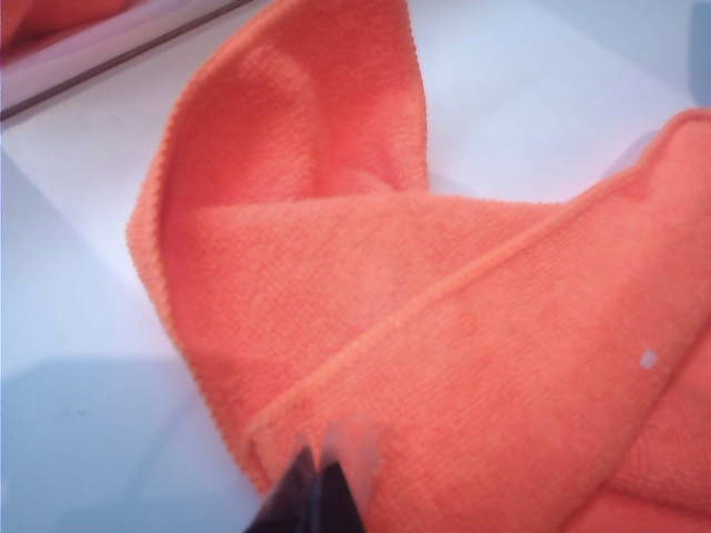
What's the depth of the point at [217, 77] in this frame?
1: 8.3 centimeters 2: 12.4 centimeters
2
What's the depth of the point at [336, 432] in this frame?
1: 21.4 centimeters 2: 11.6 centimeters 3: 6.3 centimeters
2
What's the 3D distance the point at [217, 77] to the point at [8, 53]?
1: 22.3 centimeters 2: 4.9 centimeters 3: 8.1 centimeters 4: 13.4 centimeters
3
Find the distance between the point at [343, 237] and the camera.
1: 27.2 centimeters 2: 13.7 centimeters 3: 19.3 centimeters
2
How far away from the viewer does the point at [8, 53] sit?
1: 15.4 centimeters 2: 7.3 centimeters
1
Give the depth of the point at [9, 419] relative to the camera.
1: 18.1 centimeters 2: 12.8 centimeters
2
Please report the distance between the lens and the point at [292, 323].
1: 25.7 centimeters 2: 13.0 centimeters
2
